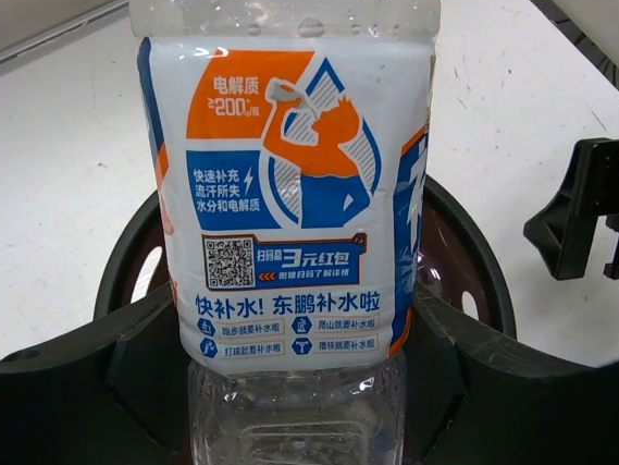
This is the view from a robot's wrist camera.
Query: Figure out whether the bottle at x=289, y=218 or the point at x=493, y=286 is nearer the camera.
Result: bottle at x=289, y=218
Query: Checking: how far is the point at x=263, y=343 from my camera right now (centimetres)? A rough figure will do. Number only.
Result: 10
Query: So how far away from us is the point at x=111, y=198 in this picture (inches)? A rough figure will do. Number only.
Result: 18
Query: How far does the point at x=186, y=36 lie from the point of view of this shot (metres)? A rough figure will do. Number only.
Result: 0.08
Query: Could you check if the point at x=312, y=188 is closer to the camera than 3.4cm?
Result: No.
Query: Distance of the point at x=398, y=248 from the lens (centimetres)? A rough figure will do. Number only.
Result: 9
